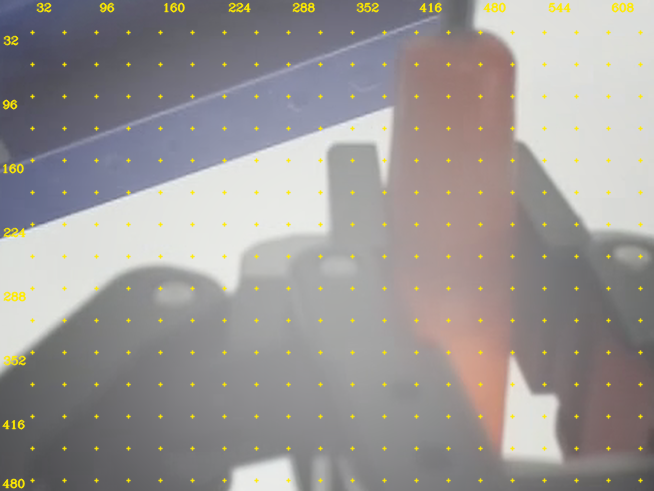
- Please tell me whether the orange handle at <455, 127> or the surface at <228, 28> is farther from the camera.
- the surface at <228, 28>
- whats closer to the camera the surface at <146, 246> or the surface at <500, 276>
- the surface at <500, 276>
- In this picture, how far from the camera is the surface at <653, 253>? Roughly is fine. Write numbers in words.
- fourteen centimetres
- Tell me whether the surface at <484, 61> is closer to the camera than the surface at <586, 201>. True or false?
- true
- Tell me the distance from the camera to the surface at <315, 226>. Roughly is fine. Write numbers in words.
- fifteen centimetres
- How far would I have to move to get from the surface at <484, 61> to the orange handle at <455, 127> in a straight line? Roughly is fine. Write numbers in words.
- one centimetre
